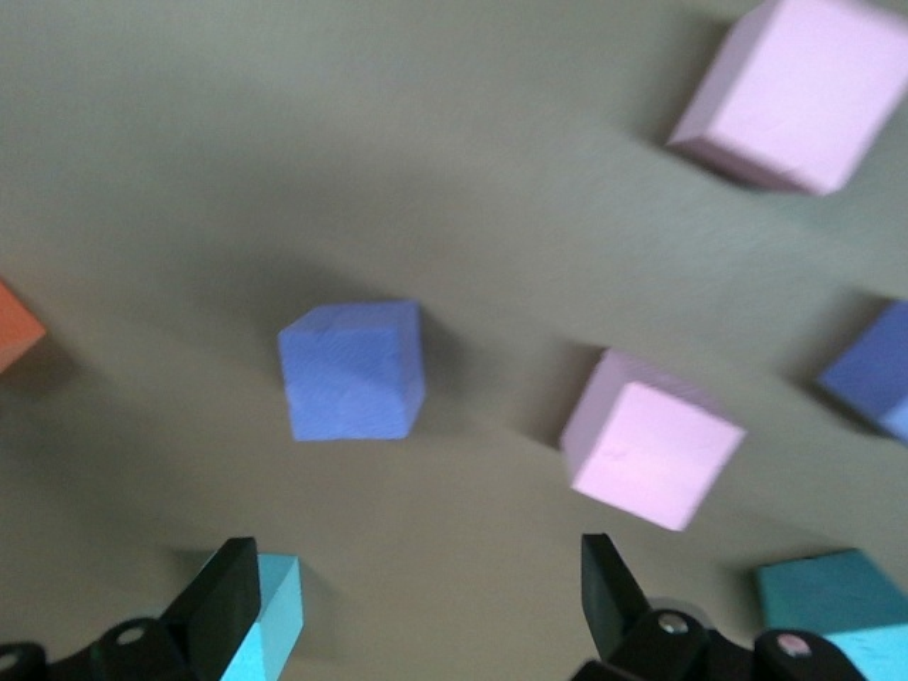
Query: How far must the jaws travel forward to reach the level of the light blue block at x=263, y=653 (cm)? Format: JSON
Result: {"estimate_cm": 14.1}
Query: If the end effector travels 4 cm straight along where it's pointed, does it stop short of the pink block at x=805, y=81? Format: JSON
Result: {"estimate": true}
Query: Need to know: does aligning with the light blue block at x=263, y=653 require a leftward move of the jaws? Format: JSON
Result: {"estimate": true}
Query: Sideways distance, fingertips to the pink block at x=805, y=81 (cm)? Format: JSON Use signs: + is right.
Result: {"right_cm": 15.0}
